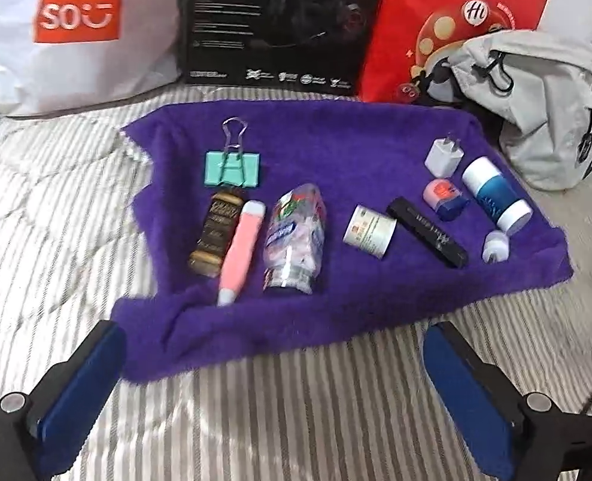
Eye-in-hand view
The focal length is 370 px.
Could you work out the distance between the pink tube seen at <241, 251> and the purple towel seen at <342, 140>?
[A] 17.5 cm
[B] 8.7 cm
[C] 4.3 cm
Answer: [A]
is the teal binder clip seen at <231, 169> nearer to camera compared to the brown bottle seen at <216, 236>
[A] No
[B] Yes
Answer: [A]
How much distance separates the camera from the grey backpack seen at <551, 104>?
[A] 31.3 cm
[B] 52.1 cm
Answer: [A]
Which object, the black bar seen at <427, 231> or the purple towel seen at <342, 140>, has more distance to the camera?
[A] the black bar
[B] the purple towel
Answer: [B]
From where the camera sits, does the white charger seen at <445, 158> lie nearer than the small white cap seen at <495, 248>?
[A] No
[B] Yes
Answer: [A]
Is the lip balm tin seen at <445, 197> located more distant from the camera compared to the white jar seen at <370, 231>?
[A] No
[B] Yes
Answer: [B]
